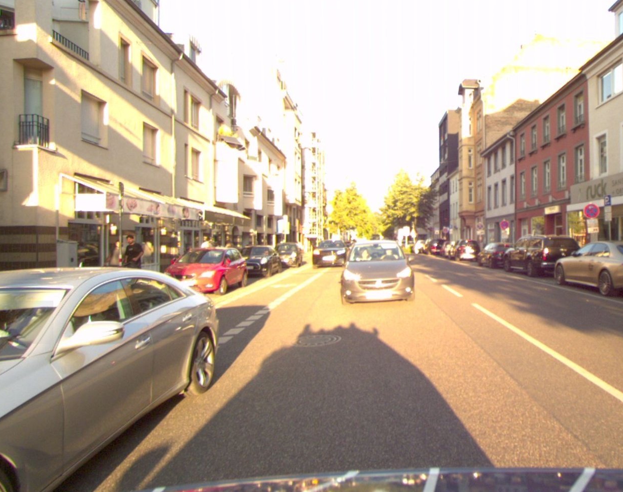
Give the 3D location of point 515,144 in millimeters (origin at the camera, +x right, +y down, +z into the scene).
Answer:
(15229, -7598, 31467)

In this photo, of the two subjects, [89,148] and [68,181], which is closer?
[68,181]

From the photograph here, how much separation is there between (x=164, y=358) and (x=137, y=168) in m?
17.5

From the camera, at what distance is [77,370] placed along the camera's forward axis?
128 inches

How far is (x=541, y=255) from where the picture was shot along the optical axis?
53.9ft

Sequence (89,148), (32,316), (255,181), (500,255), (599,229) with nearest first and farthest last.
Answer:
1. (32,316)
2. (599,229)
3. (89,148)
4. (500,255)
5. (255,181)

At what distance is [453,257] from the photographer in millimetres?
34493

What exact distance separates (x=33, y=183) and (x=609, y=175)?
20772 mm

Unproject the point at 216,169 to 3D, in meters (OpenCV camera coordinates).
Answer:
(-5.14, -4.60, 30.02)

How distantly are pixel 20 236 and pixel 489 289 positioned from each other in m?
13.4

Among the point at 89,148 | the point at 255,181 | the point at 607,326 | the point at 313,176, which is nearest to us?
the point at 607,326

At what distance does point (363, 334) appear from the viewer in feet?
26.0

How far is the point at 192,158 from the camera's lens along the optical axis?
2670cm

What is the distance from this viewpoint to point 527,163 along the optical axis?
29169 mm

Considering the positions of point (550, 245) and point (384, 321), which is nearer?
point (384, 321)

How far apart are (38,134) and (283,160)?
3571cm

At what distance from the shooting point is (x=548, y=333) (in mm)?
6914

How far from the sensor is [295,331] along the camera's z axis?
881 centimetres

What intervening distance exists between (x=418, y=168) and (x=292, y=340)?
5176 centimetres

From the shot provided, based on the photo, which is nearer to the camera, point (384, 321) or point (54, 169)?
point (384, 321)

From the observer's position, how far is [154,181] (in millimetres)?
22106

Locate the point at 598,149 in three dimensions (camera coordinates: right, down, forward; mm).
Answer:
(13539, -4590, 19042)

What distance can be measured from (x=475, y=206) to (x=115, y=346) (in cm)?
4555
